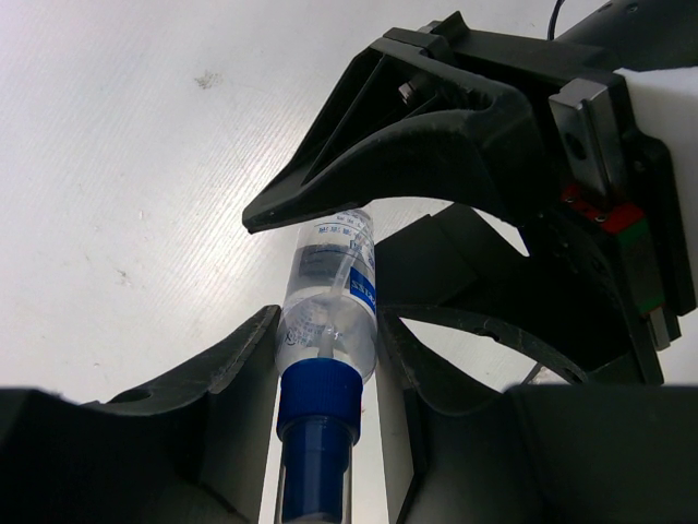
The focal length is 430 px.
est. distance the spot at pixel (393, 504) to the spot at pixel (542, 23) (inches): 17.7
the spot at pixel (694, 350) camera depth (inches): 18.9
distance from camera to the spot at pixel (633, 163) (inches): 3.3
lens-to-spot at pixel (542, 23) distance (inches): 15.7
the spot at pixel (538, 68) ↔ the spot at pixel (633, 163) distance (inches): 1.2
